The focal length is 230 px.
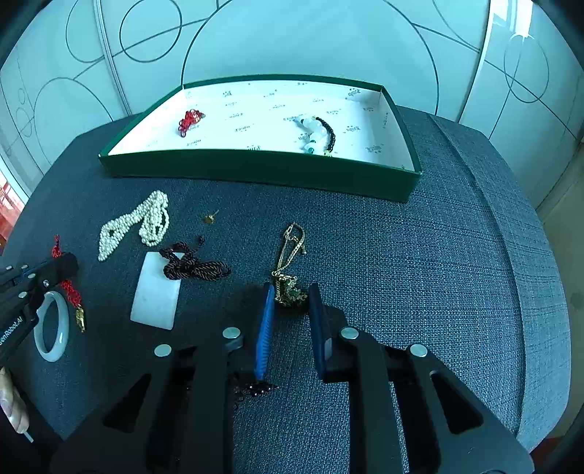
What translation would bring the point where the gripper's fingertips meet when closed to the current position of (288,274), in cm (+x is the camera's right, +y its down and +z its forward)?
(-0.4, -1.3, 0.9)

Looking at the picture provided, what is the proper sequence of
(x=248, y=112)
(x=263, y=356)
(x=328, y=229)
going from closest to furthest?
(x=263, y=356) < (x=328, y=229) < (x=248, y=112)

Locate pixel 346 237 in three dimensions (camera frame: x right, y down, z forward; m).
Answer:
(0.037, 0.001, 0.153)

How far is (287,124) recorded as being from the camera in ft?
0.782

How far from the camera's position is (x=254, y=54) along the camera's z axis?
278mm

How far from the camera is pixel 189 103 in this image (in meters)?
0.300

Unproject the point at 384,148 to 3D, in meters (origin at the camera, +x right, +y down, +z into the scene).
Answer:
(0.098, -0.092, 0.211)

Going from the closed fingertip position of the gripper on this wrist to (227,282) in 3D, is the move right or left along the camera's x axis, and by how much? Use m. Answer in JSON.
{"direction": "left", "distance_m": 0.042}

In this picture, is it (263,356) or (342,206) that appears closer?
(263,356)

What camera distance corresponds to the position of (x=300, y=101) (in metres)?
0.275

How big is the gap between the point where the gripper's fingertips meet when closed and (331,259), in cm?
3.6

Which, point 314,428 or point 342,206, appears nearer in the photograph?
point 314,428

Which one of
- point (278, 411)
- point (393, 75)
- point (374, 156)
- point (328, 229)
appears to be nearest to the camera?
point (278, 411)

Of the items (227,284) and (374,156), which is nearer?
(227,284)

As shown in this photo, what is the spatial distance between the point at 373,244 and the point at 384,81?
1.069ft

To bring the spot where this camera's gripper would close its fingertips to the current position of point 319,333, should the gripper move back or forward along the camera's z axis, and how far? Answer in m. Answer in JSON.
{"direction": "back", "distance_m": 0.049}

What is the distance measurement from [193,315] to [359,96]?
0.334 m

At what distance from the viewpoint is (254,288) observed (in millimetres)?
133

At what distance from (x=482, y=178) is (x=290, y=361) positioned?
292 mm

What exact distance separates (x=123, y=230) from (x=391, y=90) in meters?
0.436

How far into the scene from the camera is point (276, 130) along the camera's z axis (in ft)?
0.754

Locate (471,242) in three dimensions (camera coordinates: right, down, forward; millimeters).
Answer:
(155, 5, 150)

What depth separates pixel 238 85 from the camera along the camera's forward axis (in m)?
0.286

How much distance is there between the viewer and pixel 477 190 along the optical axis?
0.185 m

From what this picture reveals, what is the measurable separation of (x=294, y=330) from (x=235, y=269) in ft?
0.178

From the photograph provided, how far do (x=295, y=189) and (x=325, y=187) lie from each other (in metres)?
0.024

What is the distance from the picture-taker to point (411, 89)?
0.296 m
